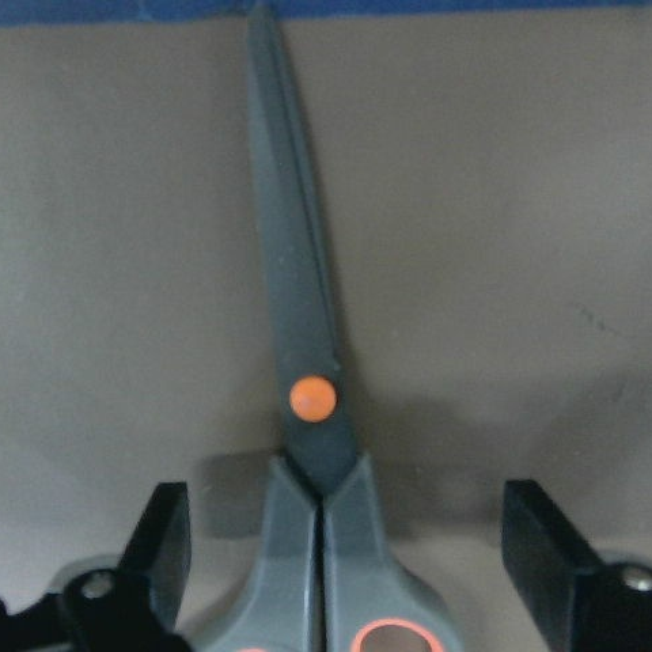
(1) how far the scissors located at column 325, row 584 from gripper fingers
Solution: 16 millimeters.
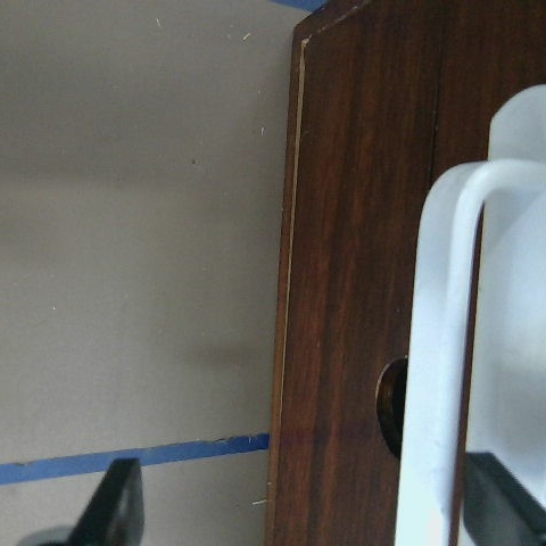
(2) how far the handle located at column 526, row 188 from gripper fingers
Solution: 102 millimeters.
